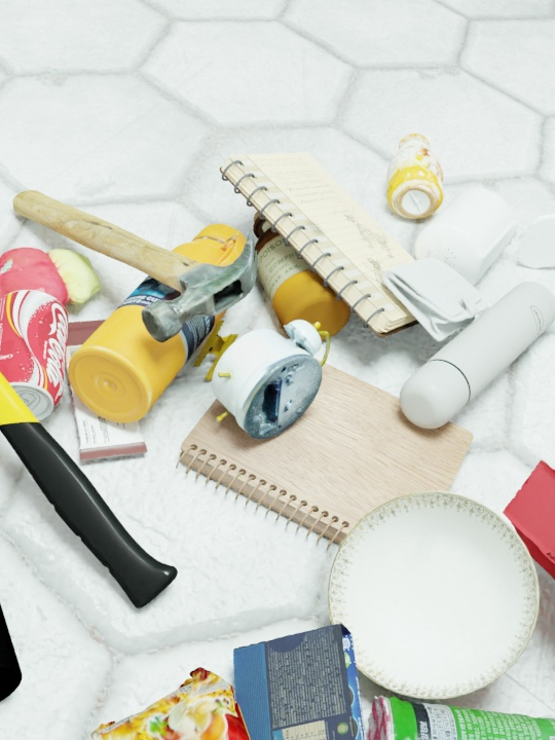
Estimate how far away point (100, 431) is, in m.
0.812
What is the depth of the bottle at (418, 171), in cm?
105.5
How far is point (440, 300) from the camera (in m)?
0.868
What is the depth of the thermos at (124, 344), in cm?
83.6
